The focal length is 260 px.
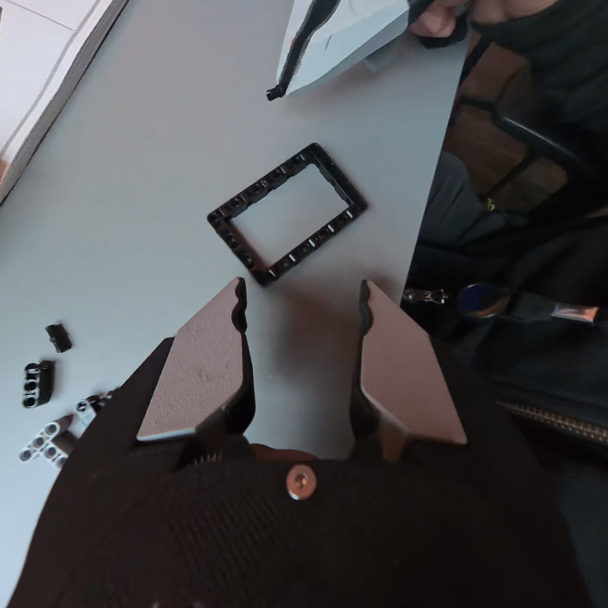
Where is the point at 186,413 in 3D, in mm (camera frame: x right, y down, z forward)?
(-30, 28, 66)

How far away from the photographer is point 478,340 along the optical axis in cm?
15.9

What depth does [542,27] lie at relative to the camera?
0.540 ft

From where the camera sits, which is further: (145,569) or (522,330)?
(522,330)

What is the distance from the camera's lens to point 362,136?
0.181 metres

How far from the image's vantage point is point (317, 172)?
0.174m

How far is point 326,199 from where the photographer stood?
17.3 cm

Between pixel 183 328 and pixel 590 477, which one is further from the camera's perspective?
pixel 590 477

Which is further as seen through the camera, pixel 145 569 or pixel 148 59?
pixel 148 59

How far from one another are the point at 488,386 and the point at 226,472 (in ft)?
0.553

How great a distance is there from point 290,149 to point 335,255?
0.258 feet

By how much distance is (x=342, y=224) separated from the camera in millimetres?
168

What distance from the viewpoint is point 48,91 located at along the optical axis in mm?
153

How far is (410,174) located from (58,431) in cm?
26.3

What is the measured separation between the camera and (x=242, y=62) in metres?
0.176

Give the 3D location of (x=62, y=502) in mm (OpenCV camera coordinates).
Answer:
(-47, 39, 50)

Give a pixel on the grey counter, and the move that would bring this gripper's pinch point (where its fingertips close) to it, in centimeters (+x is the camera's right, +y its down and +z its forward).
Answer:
(138,171), offset (-10.4, -6.8, 0.8)

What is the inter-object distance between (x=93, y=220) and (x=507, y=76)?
5.115 feet
